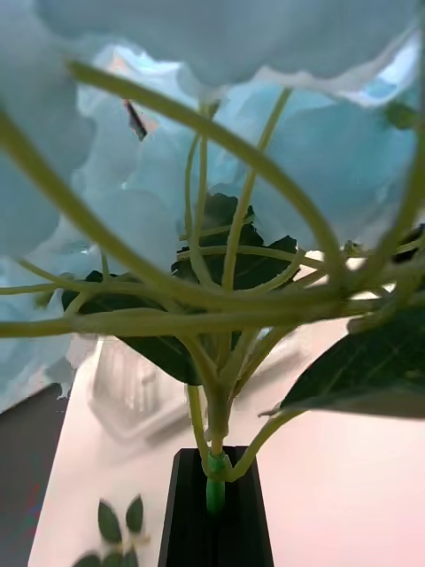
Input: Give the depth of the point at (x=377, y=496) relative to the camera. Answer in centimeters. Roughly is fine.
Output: approximately 35 cm
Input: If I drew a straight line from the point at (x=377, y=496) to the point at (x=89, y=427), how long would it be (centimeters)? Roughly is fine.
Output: approximately 55 cm
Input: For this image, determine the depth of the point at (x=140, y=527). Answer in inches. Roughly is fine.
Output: approximately 18 in
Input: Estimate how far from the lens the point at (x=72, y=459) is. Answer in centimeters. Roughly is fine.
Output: approximately 65 cm
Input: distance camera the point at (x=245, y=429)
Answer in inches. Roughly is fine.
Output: approximately 20 in
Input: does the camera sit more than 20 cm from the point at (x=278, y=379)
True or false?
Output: true
